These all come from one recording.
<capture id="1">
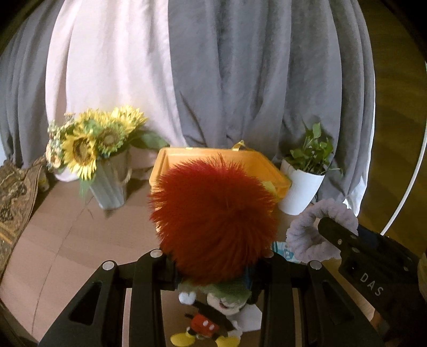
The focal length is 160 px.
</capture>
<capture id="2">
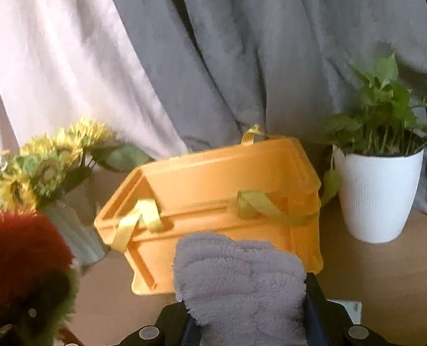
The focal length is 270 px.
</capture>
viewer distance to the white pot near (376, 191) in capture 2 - 307 mm
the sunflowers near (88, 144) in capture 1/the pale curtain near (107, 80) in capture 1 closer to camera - The sunflowers
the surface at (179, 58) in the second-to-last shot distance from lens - 359 mm
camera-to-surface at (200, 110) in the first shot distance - 421 mm
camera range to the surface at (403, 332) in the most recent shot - 209 mm
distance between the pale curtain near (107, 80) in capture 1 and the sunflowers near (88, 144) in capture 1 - 248 mm
